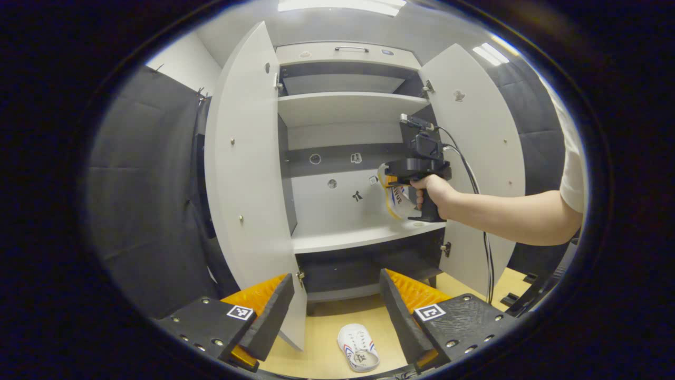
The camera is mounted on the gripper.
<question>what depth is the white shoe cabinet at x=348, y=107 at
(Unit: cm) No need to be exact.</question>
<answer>Around 50 centimetres.</answer>
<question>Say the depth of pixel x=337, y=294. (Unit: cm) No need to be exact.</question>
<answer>I'd say 43 centimetres.</answer>
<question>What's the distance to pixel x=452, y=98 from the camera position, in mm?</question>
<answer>Estimated at 331 millimetres.</answer>
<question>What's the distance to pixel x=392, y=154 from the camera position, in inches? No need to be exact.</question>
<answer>That's 27 inches.</answer>
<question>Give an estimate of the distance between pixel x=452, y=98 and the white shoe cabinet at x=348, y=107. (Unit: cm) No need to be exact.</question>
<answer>I'd say 34 centimetres.</answer>
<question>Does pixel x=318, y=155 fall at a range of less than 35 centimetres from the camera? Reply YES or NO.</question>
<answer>NO</answer>
